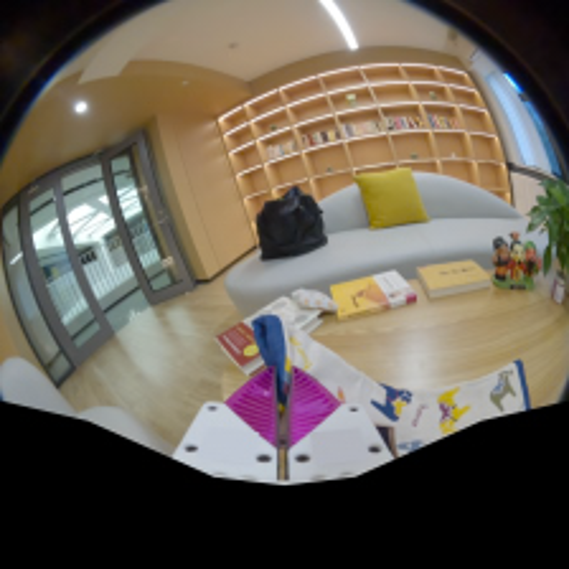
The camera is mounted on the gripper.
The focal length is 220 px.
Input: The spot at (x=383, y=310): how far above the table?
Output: Approx. 0.0 in.
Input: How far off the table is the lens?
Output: Approx. 12.5 in.
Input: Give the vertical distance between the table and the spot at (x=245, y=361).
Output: Approx. 1.3 in.
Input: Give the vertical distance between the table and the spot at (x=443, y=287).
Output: Approx. 0.7 in.
